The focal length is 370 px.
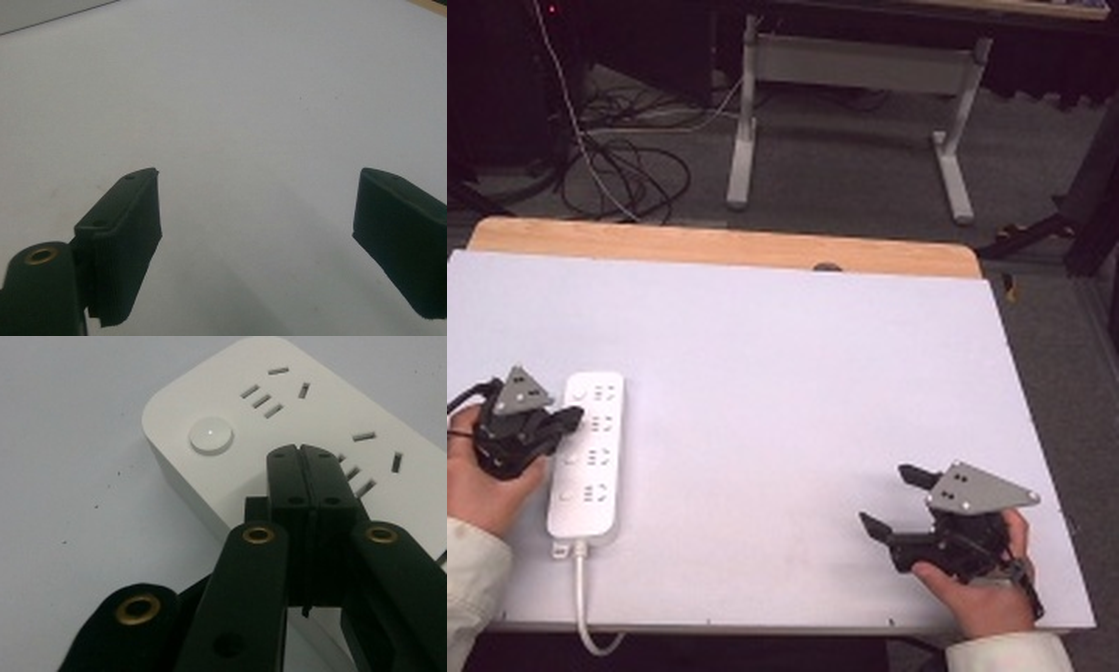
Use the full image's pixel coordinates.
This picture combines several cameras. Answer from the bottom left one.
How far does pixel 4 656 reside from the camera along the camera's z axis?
0.449 ft

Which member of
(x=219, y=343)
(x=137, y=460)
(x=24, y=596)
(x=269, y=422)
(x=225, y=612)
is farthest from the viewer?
(x=219, y=343)

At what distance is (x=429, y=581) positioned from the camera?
0.192ft

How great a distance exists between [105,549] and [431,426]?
5.74 inches

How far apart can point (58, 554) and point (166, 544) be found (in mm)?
42

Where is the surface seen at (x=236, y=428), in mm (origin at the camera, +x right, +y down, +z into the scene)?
(5, -26, 126)

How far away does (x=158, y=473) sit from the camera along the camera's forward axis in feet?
0.532

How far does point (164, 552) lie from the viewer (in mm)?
144

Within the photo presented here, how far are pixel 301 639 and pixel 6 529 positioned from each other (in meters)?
0.126

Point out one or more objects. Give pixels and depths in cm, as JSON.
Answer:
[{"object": "strip", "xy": [387, 488], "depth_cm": 10.6}]

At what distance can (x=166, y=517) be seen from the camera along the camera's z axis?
5.95 inches

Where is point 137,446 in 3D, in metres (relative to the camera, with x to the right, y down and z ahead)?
(-0.038, -0.026, 0.171)

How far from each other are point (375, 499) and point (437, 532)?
2.0cm

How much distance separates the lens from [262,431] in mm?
124

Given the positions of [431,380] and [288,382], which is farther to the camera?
[431,380]

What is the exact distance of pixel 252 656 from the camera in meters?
0.050

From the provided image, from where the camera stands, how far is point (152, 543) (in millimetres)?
147

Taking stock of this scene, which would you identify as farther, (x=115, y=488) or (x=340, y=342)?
(x=340, y=342)
